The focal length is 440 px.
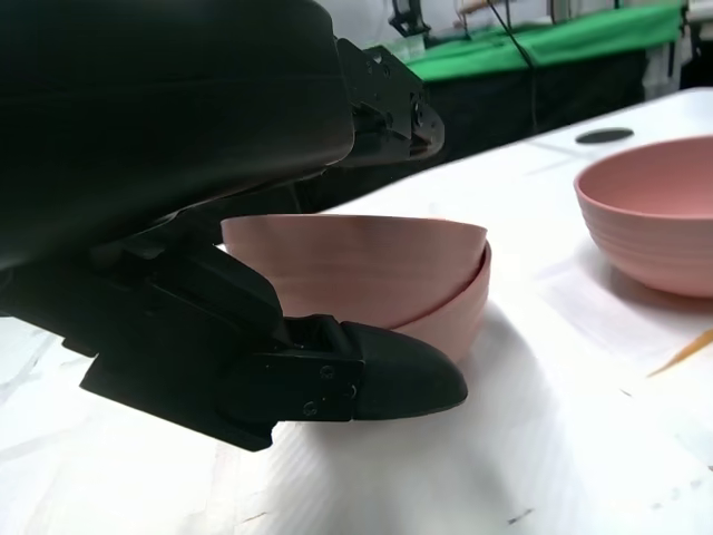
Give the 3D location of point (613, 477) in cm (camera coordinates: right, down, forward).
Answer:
(8.9, 7.4, 15.5)

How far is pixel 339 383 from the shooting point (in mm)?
100

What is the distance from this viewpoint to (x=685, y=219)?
7.37 inches

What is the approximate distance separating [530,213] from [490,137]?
1.833 feet

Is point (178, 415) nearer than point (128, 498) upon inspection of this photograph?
Yes

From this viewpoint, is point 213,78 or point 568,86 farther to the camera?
point 568,86

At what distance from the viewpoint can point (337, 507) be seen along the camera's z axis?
0.171 metres

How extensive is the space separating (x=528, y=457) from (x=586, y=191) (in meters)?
0.160

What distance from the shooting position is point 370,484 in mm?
178

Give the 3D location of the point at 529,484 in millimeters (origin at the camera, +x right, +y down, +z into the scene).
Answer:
(61, 80, 161)

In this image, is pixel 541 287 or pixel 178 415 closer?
pixel 178 415

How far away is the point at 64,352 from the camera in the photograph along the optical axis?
359 mm

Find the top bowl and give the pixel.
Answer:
(357,262)

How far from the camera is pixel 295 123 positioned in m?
0.075

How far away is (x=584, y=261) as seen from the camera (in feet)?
0.941

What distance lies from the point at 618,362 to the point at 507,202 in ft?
0.770

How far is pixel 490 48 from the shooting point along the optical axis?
0.868 meters
